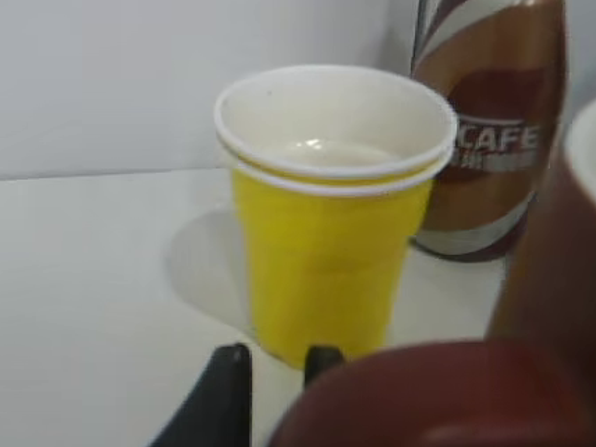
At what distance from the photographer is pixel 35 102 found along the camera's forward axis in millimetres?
307

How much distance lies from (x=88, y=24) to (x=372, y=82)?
0.137m

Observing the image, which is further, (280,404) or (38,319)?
(38,319)

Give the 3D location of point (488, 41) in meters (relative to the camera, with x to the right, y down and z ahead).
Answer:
(0.065, -0.063, 0.240)

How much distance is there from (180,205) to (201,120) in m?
0.045

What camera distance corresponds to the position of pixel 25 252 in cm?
27.8

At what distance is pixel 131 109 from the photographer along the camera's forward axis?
0.318 m

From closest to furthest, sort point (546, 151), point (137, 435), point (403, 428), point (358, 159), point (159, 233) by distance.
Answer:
point (403, 428) < point (137, 435) < point (358, 159) < point (546, 151) < point (159, 233)

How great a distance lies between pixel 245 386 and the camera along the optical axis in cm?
10.1

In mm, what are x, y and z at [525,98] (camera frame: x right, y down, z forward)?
(80, -44, 245)

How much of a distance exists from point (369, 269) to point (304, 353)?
4.0cm

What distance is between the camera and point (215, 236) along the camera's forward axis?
29.2 cm

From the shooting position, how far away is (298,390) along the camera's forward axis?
0.222 metres

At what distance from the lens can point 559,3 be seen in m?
0.242

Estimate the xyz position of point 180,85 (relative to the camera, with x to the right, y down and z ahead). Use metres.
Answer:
(-0.055, -0.064, 0.316)

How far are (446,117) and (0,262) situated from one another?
0.600ft

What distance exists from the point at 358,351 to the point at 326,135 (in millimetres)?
74

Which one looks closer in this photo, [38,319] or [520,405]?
[520,405]

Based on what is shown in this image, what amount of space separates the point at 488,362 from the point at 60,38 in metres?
0.269

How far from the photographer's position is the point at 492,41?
240mm

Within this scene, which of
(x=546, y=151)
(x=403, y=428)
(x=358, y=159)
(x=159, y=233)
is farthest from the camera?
(x=159, y=233)

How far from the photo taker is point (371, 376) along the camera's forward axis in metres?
0.072

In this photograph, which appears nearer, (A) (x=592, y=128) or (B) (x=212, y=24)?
(A) (x=592, y=128)
